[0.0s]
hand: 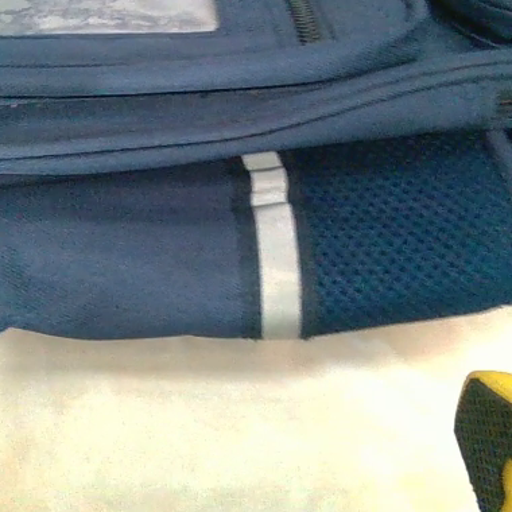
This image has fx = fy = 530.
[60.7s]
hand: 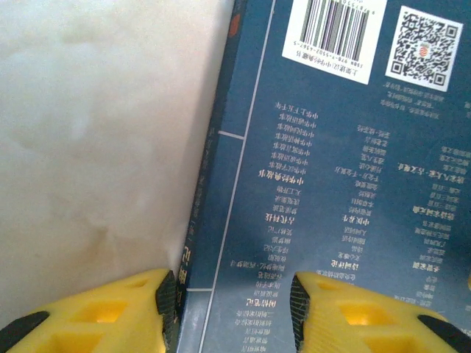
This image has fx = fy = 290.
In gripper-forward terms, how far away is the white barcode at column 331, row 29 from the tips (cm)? 3 centimeters.
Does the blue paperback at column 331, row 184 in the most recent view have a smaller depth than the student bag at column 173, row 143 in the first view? Yep.
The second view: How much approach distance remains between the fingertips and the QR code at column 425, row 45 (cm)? 4 centimeters.
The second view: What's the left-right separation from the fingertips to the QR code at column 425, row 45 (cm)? Right by 7 centimeters.
